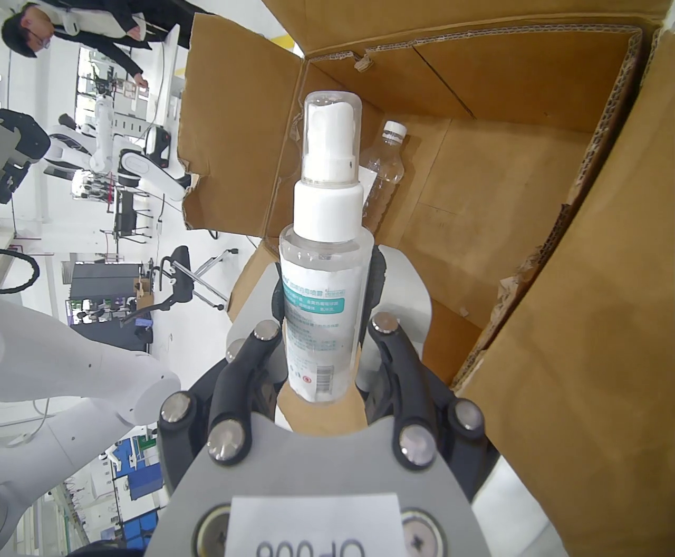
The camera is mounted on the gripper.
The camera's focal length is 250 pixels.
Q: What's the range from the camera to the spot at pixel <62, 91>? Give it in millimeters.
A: ~3752 mm.
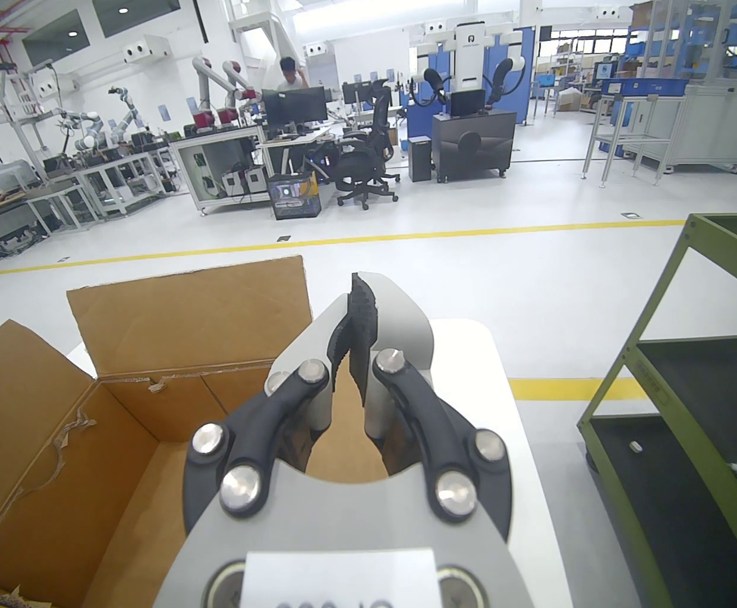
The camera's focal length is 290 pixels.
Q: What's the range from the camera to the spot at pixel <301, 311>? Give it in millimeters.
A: ~319 mm.
